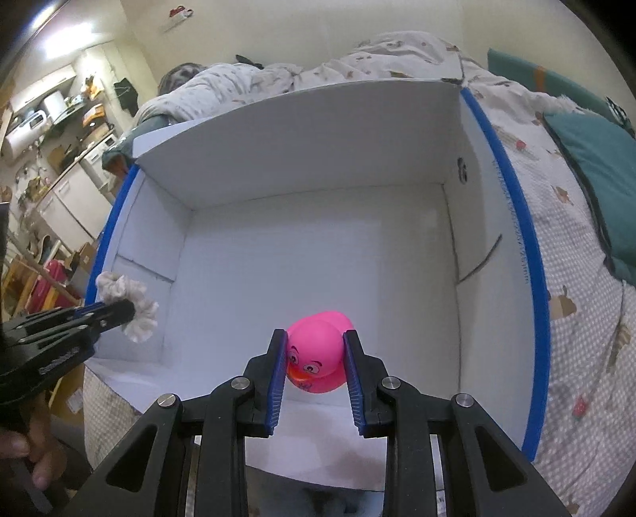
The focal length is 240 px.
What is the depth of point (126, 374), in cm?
15.5
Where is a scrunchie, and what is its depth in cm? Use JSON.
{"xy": [144, 319], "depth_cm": 16.5}
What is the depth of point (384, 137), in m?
0.176
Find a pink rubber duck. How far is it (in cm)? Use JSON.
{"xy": [318, 356], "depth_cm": 10.7}
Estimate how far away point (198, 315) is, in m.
0.249
